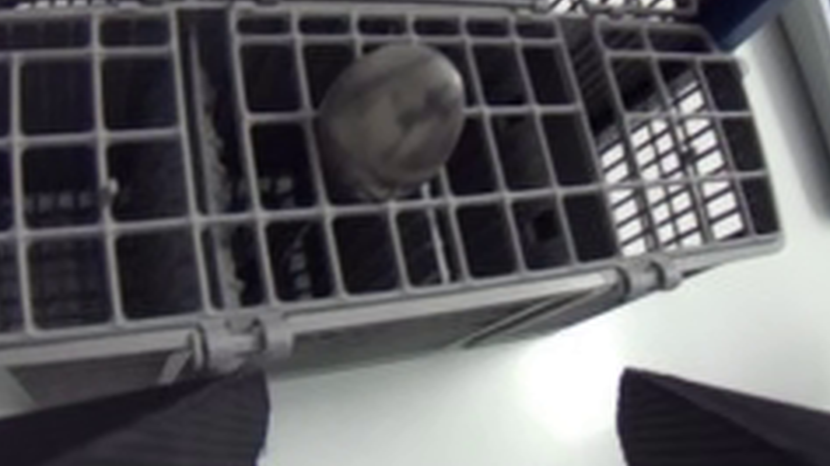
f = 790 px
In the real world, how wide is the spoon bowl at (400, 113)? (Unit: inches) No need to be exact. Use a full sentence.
To grasp the spoon bowl at (400, 113), the gripper must open about 1 inch.

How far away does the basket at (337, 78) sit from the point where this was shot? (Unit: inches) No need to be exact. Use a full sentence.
The basket at (337, 78) appears at a camera distance of 6 inches.

